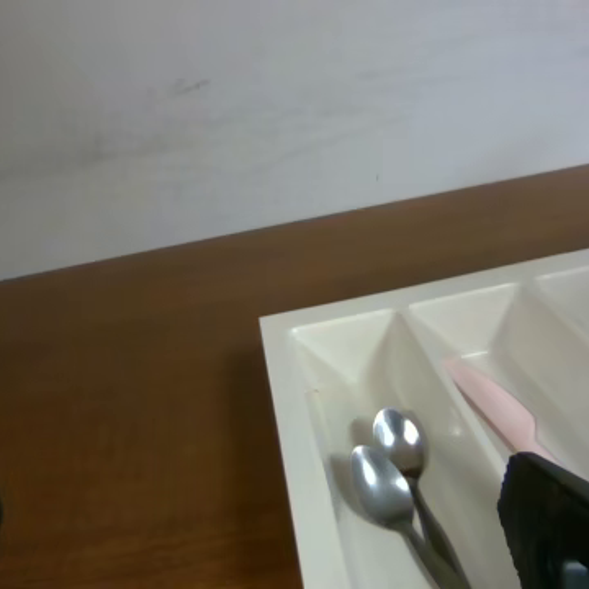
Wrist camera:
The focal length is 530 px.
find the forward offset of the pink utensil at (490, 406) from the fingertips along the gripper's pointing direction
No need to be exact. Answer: ~19cm.
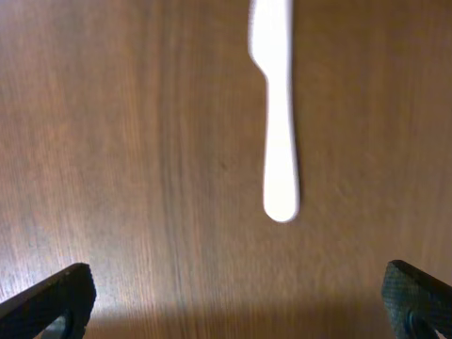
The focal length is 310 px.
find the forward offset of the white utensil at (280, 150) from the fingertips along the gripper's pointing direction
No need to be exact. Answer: ~12cm.
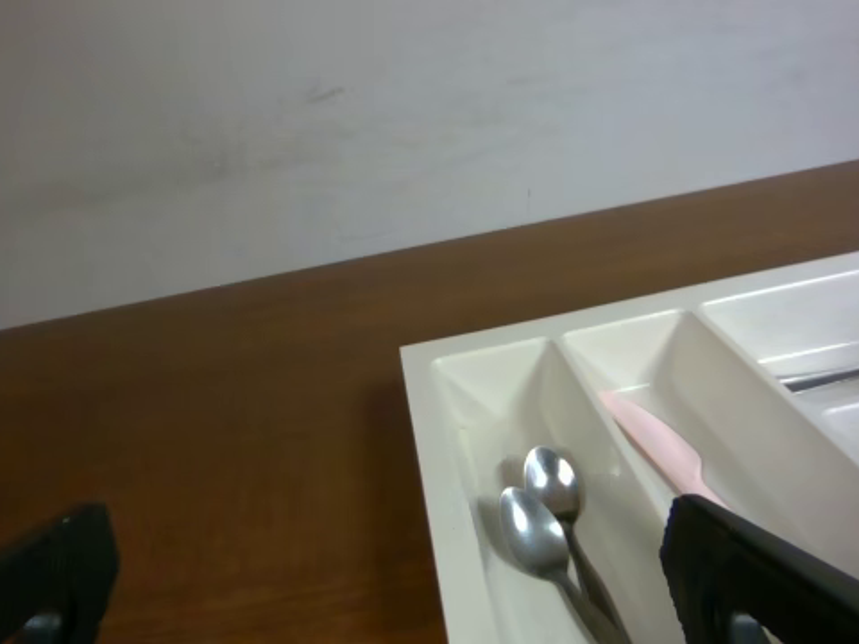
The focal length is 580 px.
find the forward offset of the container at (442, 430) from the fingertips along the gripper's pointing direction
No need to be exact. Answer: ~17cm.
